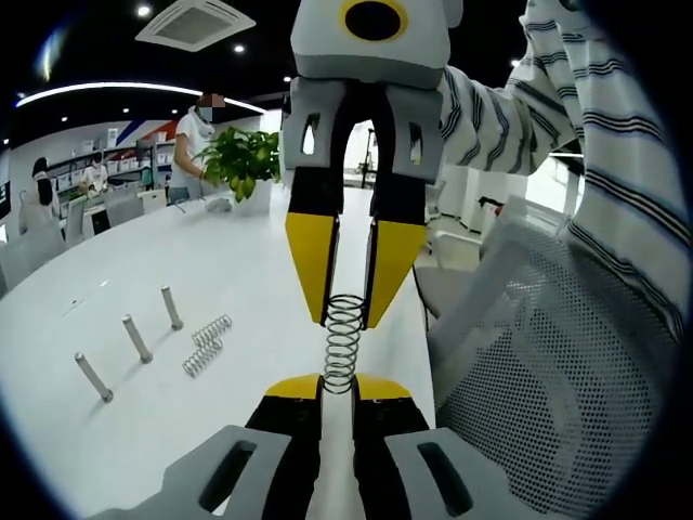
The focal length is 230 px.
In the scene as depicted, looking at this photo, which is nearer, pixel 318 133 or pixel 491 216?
pixel 318 133

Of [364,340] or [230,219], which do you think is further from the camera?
[230,219]

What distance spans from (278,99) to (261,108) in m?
0.62

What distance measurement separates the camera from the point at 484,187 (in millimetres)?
3679

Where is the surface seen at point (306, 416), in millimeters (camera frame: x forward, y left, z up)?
(67, 12, -51)

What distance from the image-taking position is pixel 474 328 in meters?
0.21

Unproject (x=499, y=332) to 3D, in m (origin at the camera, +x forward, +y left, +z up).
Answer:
(0.178, -0.154, -0.060)

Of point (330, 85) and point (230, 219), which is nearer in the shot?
point (330, 85)

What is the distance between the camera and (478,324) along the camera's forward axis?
8.36 inches

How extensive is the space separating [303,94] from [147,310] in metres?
0.34

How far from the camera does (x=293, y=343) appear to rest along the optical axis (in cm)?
23.5

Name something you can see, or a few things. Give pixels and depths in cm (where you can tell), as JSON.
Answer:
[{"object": "short steel spring", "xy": [341, 342]}, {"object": "potted plant", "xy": [244, 164], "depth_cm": 63.6}]

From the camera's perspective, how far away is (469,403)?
0.17 m

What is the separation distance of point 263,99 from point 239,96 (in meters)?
0.62

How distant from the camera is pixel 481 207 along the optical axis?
3687 mm

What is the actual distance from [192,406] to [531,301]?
12.39 inches

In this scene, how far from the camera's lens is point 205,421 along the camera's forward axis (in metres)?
0.13

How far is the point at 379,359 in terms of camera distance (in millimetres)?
225
